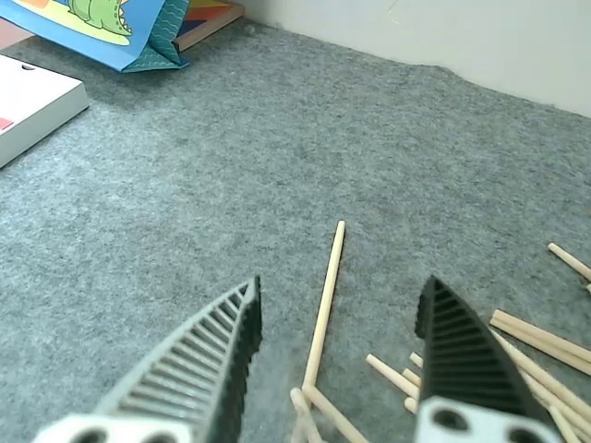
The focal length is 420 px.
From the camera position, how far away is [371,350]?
0.216 meters

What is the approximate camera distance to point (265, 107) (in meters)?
0.360

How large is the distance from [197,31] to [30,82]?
16.7cm

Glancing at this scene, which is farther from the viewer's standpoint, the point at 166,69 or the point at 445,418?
the point at 166,69

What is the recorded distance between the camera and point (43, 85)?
316 mm

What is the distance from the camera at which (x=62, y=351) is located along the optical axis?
205 mm

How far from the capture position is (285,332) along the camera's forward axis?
0.219m

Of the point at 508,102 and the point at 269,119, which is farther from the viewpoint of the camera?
the point at 508,102

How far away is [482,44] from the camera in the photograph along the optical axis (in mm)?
388

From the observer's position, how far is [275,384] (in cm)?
20.1

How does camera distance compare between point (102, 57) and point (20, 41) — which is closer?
point (102, 57)

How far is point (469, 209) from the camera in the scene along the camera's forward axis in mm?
292

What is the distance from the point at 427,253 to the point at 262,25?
1.104ft

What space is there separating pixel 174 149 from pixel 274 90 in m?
0.117

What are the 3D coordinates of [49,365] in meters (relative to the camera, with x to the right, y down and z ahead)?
(-0.117, 0.069, 0.200)

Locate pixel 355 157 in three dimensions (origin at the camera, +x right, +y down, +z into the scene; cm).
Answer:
(4.8, -5.0, 32.2)

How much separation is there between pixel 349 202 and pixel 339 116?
103mm

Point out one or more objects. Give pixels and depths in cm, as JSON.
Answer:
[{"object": "colourful book", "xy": [112, 22], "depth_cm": 34.3}, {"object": "white box", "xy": [28, 102], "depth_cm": 30.0}, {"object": "lone chopstick", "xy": [325, 305], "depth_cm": 22.6}]
